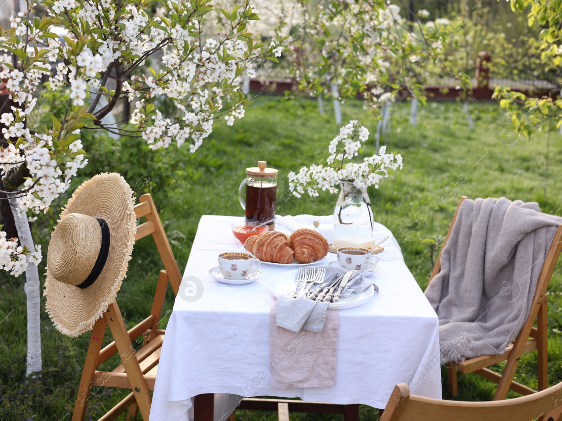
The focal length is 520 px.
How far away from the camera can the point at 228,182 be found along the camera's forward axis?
6277 mm

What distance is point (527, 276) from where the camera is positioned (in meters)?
2.44

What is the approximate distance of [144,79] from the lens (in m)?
2.11

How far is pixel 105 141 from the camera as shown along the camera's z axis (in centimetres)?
415

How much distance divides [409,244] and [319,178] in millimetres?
2813

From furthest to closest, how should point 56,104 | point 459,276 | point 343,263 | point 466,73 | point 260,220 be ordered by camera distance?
point 466,73, point 56,104, point 459,276, point 260,220, point 343,263

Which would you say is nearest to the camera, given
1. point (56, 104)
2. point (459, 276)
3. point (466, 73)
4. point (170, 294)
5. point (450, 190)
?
point (459, 276)

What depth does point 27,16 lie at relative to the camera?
72.6 inches

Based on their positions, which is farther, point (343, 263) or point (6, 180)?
point (6, 180)

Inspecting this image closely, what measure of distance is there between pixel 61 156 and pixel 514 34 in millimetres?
15713

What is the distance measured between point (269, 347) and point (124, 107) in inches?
168

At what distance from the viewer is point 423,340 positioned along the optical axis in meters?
1.60

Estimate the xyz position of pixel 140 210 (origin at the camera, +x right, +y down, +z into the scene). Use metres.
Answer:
(-0.62, 0.00, 2.27)

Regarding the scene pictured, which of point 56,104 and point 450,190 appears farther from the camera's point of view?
point 450,190

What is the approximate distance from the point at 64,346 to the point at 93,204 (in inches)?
52.2

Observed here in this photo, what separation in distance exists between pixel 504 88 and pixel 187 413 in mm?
3136

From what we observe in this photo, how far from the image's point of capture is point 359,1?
4178 mm

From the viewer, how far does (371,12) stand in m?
4.46

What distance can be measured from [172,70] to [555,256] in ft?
6.18

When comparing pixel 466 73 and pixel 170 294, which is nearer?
pixel 170 294

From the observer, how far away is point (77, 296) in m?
1.96

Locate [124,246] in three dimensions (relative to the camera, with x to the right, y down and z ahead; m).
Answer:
(-0.56, 0.13, 1.82)

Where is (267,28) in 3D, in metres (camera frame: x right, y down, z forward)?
(-0.29, -3.86, 10.97)
